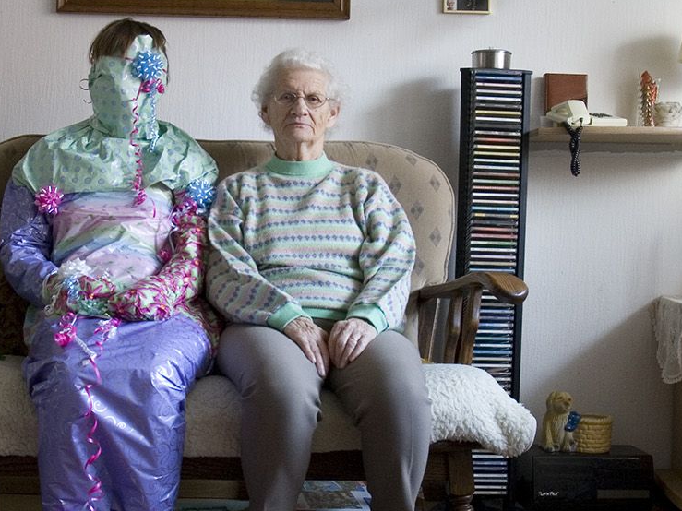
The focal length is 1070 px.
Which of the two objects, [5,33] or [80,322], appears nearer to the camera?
[80,322]

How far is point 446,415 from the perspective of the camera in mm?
2233

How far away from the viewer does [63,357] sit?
2.08 meters

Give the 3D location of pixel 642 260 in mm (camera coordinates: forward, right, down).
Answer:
(3303, 898, 14)

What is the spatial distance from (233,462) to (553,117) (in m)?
1.45

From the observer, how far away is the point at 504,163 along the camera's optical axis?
3008 millimetres

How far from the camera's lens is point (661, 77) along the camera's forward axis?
10.7ft

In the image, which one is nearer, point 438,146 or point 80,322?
point 80,322

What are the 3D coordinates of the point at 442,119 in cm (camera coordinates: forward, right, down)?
(318, 29, -40)

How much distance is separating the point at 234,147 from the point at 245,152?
33 mm

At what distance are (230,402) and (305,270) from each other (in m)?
0.38

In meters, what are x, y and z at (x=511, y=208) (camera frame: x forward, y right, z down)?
(3.02, 0.47, -0.13)

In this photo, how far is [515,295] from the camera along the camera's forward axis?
2316 millimetres

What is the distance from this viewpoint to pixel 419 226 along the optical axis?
2768 millimetres

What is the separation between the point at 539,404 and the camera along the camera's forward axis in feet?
10.8

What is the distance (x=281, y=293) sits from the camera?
92.8 inches

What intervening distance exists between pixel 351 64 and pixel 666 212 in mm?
1046

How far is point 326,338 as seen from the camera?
2.35m

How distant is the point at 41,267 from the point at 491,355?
129 centimetres

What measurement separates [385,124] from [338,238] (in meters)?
0.78

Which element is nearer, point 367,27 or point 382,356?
point 382,356
